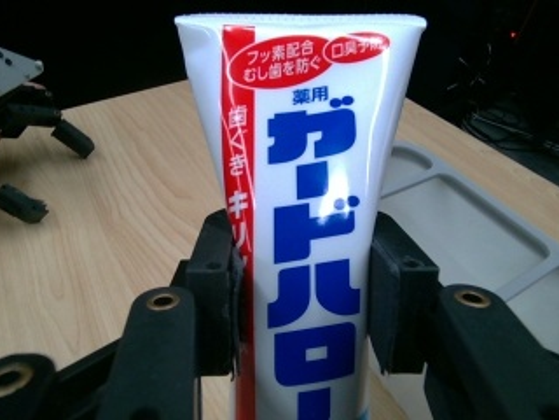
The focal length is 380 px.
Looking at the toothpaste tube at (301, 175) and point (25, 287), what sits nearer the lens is the toothpaste tube at (301, 175).
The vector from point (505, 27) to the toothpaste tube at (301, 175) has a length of 190.4 cm.
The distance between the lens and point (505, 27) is 157.5 cm.
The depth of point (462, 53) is 156.4 cm.
